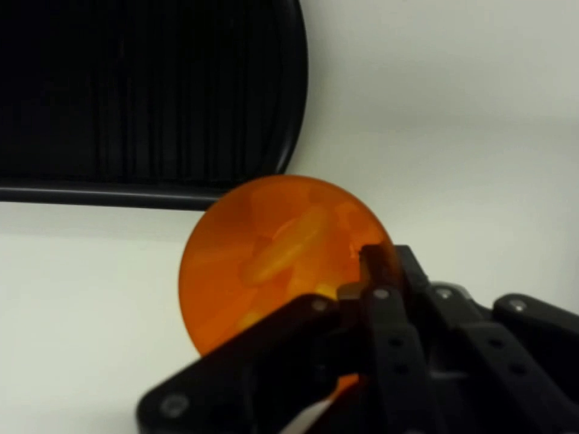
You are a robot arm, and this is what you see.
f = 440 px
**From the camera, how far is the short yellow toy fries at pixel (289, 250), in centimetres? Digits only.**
18.8

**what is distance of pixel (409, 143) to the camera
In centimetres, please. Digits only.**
27.9

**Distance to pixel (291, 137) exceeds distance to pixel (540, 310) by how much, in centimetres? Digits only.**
14.4

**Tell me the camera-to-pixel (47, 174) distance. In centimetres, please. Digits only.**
28.5

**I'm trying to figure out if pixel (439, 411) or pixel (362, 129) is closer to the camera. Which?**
pixel (439, 411)

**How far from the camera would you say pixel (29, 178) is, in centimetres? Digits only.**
26.9

